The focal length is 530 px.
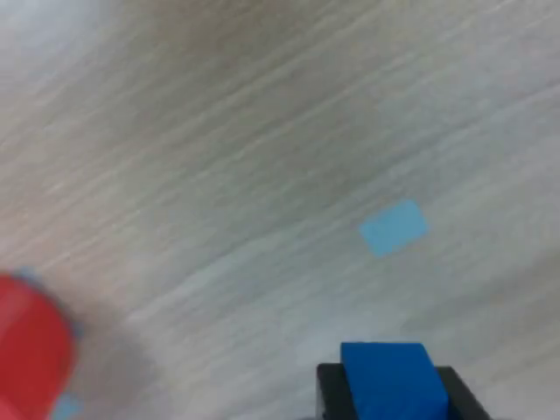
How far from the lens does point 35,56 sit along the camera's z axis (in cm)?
20.8

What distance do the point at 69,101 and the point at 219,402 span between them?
6.51 inches

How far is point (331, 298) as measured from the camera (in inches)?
9.95

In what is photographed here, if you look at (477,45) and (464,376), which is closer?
(477,45)

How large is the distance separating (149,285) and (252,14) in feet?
0.425

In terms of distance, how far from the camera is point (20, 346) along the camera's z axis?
0.220m

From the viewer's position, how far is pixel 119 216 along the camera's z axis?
0.236 metres

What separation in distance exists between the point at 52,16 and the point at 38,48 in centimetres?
1.4

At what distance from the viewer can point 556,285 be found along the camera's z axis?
0.249m

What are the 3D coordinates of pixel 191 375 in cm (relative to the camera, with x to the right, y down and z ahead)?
(-4.4, 8.3, 27.2)

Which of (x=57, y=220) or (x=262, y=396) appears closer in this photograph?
(x=57, y=220)

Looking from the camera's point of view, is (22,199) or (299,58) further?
(22,199)

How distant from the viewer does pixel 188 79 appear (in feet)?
0.694

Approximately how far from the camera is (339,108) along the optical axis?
0.708 ft

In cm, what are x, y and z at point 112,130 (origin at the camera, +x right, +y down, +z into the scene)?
(-6.8, -3.3, 22.0)

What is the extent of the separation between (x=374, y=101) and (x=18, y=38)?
13.9cm

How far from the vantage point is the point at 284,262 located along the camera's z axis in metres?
0.245

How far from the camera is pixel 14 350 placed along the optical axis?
0.216 metres

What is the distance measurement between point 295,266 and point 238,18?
0.359 ft

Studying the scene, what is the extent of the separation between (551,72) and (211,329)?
18.5cm

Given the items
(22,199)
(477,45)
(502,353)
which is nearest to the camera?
(477,45)

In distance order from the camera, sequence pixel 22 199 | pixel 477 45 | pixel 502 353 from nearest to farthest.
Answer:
1. pixel 477 45
2. pixel 22 199
3. pixel 502 353

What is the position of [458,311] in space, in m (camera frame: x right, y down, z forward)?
(0.085, 0.048, 0.255)
